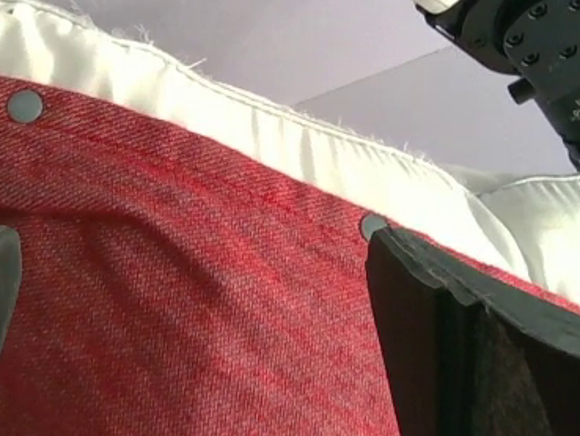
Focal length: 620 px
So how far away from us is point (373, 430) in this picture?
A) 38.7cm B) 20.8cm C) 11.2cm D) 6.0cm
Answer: B) 20.8cm
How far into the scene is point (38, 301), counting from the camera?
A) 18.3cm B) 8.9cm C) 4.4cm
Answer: A) 18.3cm
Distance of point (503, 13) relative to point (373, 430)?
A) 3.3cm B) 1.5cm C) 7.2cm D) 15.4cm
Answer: D) 15.4cm
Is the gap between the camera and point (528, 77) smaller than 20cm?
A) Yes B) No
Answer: B) No
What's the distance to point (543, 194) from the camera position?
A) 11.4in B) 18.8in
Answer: A) 11.4in
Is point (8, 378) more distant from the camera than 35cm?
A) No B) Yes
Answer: A) No
